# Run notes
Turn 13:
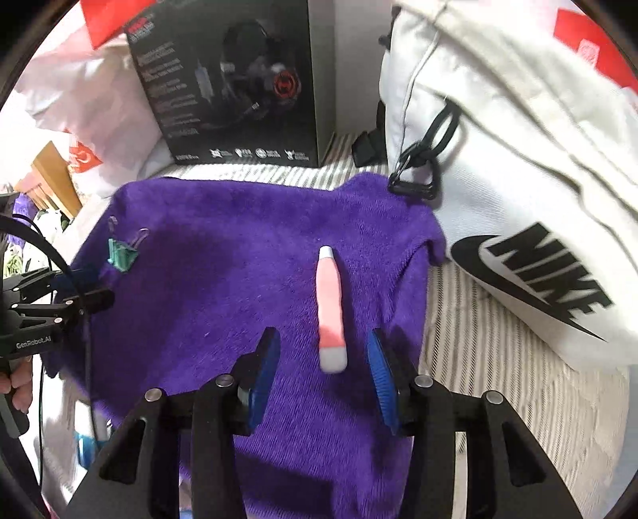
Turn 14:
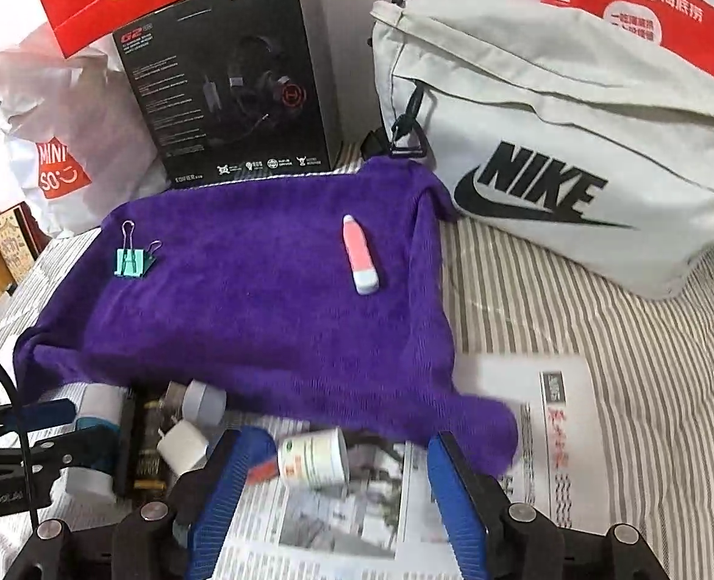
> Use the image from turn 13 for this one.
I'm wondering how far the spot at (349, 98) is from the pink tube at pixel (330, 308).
around 0.254 meters
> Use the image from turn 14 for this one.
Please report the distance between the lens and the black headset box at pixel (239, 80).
around 0.332 meters
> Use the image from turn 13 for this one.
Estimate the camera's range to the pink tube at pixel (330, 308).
around 0.153 meters
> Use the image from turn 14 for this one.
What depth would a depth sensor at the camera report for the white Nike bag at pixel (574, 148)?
around 0.214 meters
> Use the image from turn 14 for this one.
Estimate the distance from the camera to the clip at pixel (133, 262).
around 0.312 meters
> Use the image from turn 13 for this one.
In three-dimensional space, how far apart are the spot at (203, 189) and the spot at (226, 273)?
around 0.084 meters
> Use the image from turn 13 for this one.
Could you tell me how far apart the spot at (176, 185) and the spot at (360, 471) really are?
around 0.278 meters
